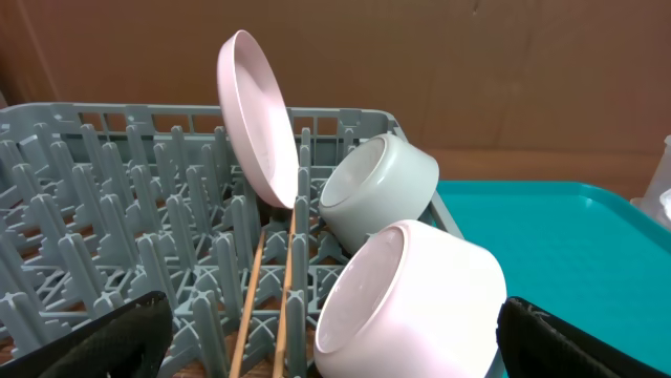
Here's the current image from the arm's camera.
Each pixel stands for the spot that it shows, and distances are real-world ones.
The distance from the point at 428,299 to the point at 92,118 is 501 mm.
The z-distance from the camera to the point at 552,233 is 400 mm.
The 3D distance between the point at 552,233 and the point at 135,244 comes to 459 mm.
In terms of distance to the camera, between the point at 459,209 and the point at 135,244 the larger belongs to the point at 459,209.
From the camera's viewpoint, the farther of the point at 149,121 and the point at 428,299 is the point at 149,121.
